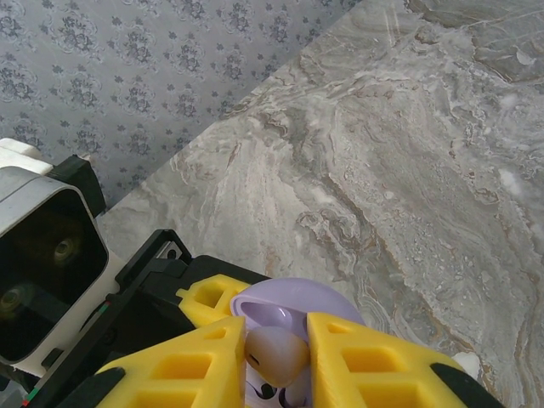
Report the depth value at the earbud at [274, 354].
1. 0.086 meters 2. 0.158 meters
1
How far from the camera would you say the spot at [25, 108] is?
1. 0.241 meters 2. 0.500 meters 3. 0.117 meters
2
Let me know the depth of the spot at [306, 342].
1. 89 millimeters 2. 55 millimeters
1
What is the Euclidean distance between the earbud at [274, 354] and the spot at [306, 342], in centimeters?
0.9 centimeters
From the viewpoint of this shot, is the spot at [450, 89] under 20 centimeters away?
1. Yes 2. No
2
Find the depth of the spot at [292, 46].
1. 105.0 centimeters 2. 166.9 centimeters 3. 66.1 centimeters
3
